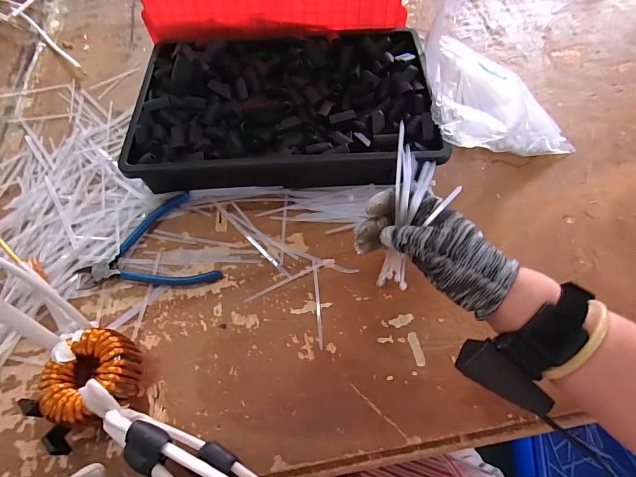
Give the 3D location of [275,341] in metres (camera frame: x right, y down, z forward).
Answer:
(-0.043, 0.103, 0.372)

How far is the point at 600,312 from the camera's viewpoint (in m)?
0.274

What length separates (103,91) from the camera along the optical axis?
56.6cm

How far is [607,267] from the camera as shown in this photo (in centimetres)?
39.8

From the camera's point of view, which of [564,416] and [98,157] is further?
[98,157]

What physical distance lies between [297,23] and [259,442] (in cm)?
54.2

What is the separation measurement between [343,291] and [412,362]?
97mm

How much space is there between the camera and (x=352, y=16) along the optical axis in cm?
53.2

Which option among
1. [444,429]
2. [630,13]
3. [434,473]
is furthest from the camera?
[630,13]

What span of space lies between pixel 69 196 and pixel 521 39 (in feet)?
2.336

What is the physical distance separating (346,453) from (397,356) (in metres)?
0.097

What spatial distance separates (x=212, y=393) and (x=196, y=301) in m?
0.096

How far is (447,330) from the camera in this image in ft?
1.219

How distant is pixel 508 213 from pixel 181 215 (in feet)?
1.293

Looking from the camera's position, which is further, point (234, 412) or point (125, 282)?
point (125, 282)

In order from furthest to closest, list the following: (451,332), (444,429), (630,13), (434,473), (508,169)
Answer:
(630,13) → (508,169) → (434,473) → (451,332) → (444,429)

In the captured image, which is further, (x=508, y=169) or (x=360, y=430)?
(x=508, y=169)

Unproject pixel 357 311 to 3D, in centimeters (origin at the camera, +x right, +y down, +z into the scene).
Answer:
(4.1, 7.6, 38.4)

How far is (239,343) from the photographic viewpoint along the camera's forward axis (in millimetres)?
371

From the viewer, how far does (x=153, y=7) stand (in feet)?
1.744

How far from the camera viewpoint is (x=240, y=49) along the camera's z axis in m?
0.521

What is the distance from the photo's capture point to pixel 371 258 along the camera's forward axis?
1.348 feet

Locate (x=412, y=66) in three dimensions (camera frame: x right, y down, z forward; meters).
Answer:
(0.120, -0.220, 0.474)
